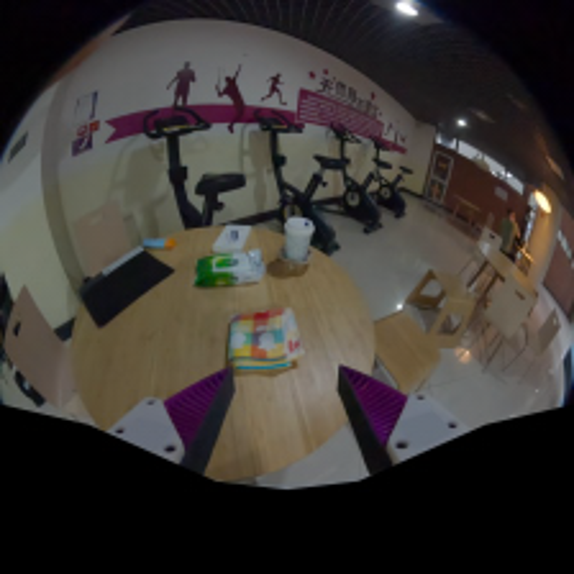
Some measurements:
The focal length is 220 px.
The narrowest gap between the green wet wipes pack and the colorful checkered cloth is 6.2 inches.
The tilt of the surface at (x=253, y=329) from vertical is 78 degrees.
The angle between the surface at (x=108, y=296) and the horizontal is 5 degrees.
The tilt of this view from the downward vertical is 50 degrees.
